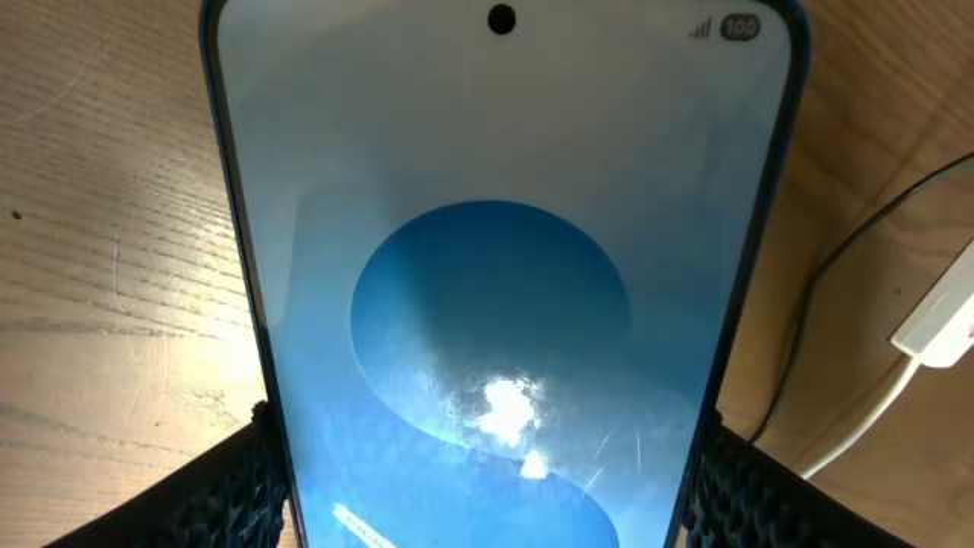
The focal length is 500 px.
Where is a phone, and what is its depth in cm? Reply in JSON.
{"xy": [502, 160], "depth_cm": 6.9}
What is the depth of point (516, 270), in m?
0.075
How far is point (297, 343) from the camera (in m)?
0.080
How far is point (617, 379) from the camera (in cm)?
8.2
